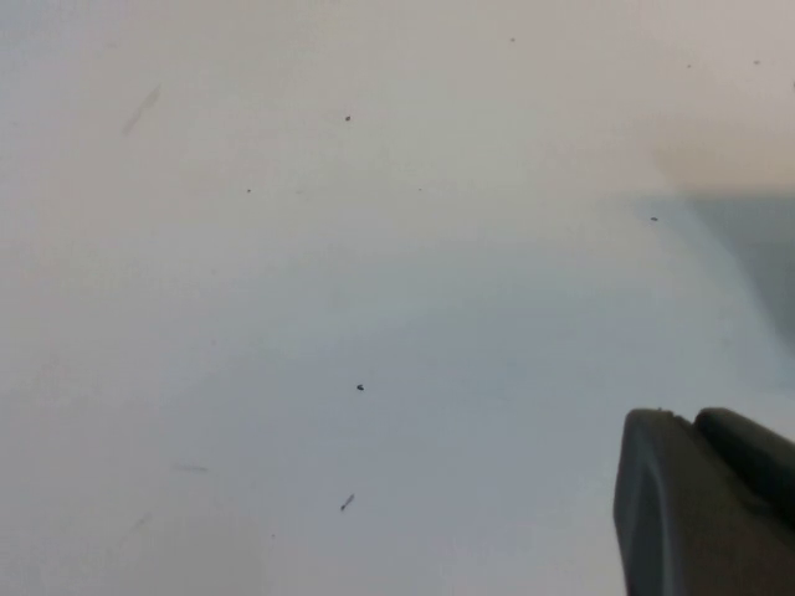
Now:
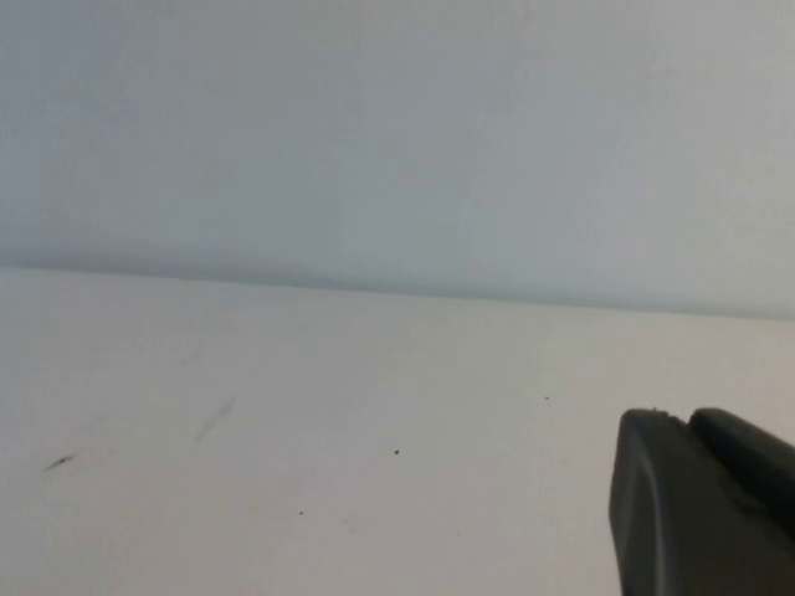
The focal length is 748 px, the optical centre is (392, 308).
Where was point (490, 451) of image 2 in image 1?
[450, 103]
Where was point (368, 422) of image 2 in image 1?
[313, 91]
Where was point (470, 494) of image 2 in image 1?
[430, 150]
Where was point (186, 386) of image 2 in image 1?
[105, 78]
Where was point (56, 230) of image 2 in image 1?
out of view
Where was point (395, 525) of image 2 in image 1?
[352, 191]
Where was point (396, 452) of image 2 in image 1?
[348, 118]
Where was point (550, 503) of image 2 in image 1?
[518, 146]
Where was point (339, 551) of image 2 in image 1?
[294, 223]
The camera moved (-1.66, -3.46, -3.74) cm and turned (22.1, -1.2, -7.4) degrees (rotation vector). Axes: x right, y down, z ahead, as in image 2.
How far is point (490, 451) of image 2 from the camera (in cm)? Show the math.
Match in image 1: (450, 103)
Lens distortion: small
With the camera's turn undone = (450, 103) rotated by (-22.1, 1.2, 7.4) degrees = (471, 406)
Shift in y = 406 - 451 = -45 px
Pixels from centre = 406 - 308 = 98 px
Depth = (focal length * move down - pixels from centre * move ahead) / shift = (748 * (-3.46) - 98 * (-3.74)) / (-45) = (-2588.08 - (-366.52)) / (-45) = -2221.56 / (-45) = 49.4 cm
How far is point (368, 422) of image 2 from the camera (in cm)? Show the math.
Match in image 1: (313, 91)
Lens distortion: small
With the camera's turn undone = (313, 91) rotated by (-22.1, 1.2, 7.4) degrees = (341, 378)
Shift in y = 378 - 422 = -44 px
Pixels from centre = 378 - 308 = 70 px
Depth = (focal length * move down - pixels from centre * move ahead) / shift = (748 * (-3.46) - 70 * (-3.74)) / (-44) = (-2588.08 - (-261.8)) / (-44) = -2326.28 / (-44) = 52.9 cm
